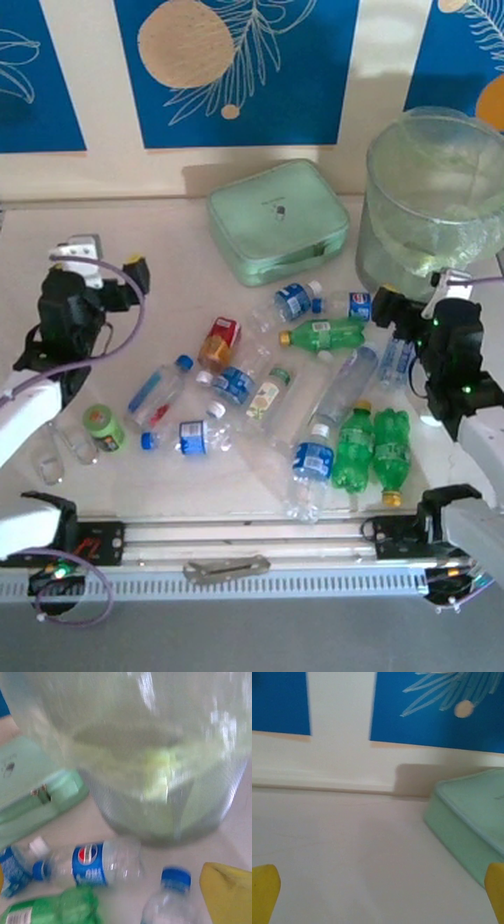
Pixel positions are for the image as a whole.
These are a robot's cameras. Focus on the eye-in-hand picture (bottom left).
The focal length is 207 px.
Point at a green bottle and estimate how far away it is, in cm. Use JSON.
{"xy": [53, 910], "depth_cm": 22.3}
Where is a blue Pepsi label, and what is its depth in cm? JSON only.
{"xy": [90, 863], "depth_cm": 25.3}
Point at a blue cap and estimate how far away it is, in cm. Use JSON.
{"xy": [176, 877], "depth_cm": 23.1}
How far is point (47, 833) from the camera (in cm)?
37.8
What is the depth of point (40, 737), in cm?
16.6
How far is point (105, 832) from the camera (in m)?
0.34
